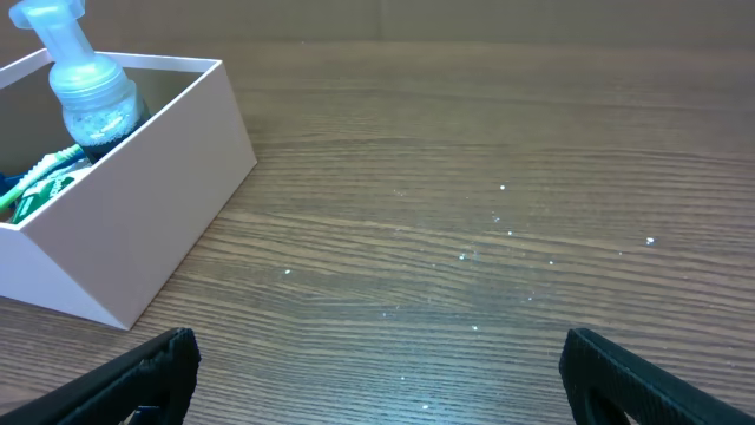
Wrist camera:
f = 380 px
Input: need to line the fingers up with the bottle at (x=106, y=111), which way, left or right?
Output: Left.
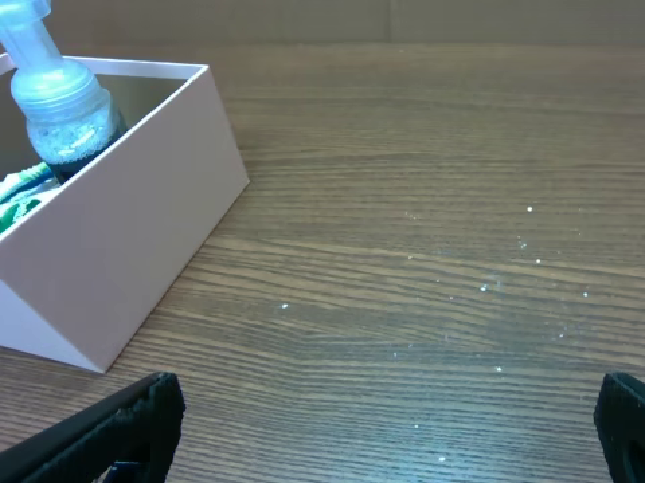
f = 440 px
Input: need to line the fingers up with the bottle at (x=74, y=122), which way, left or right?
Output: Left.
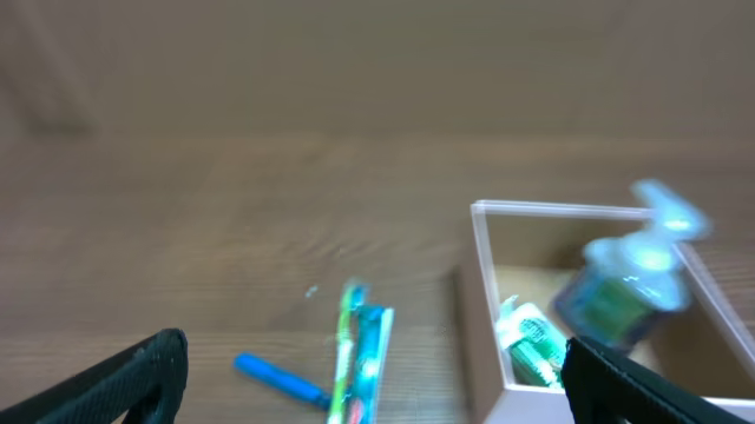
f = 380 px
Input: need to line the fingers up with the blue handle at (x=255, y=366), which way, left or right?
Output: Left.
